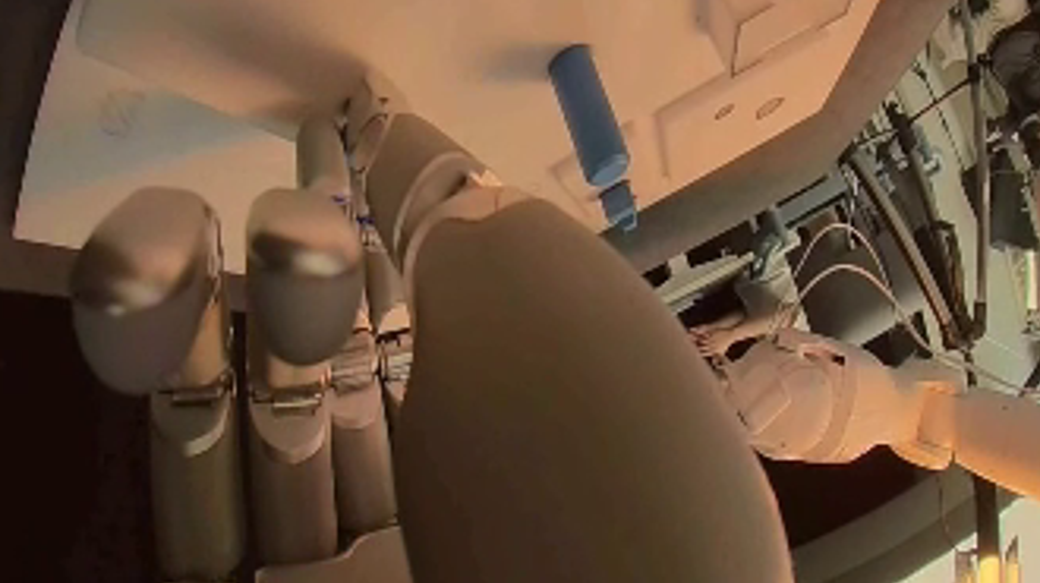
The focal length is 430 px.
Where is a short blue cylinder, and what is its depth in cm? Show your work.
Position in the image: (584, 102)
Edges: (567, 48), (612, 185)
Size in pixels = √((612 - 567)² + (185 - 48)²) = 144 px
Real size ≈ 4.3 cm
Depth = focal length · real size / size in pixels = 430 · 4.3 / 144 = 12.8 cm
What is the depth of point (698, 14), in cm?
15.1
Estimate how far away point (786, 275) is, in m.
1.393
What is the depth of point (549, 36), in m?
0.142
